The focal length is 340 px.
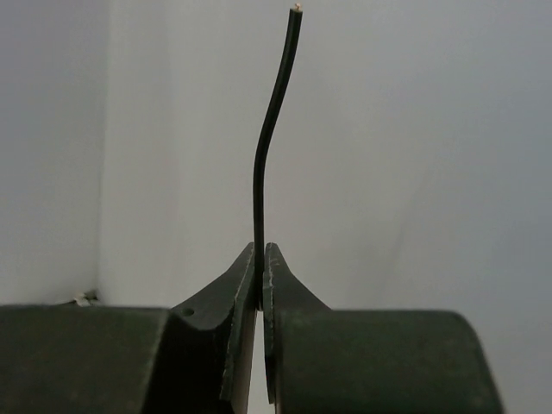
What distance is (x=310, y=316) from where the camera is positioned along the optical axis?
3.9 cm

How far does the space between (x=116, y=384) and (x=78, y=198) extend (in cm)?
65.2

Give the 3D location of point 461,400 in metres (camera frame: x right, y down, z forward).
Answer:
(0.016, 0.017, 0.030)

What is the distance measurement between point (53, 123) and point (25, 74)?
0.247ft

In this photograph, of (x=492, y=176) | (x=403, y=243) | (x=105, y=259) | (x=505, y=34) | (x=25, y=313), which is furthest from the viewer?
(x=105, y=259)

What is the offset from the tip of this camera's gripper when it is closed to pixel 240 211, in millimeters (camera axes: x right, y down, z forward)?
(-31, -17, 205)

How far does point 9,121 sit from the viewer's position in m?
0.455

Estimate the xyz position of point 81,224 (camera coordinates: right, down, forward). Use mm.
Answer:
(-363, 23, 625)

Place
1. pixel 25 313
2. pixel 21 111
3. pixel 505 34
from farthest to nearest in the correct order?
pixel 21 111 → pixel 505 34 → pixel 25 313

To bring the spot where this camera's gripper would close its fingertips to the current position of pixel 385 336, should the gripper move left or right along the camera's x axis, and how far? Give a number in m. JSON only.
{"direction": "right", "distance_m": 0.017}

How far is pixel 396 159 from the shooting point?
0.236 metres

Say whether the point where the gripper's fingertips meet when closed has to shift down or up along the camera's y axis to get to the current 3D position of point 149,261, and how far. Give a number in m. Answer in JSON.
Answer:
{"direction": "down", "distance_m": 0.063}

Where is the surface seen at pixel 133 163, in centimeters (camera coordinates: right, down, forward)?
(-21.7, -7.4, 51.1)

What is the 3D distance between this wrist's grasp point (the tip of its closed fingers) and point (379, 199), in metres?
0.134

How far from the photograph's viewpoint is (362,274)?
0.891 feet

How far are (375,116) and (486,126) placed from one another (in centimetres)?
7.0

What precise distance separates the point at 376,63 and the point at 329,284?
0.178 meters

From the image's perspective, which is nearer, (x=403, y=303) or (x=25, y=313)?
(x=25, y=313)

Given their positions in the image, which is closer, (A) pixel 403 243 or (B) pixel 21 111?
(A) pixel 403 243

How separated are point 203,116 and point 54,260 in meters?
0.475

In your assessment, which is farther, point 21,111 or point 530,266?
point 21,111

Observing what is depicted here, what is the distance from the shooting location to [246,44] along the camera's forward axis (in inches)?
11.91

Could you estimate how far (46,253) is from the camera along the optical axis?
61.1 centimetres

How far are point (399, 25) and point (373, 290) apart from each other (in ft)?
0.621

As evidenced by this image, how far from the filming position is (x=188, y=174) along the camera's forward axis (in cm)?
40.8

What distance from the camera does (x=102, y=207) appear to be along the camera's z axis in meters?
0.634

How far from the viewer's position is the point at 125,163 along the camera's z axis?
52.9 centimetres
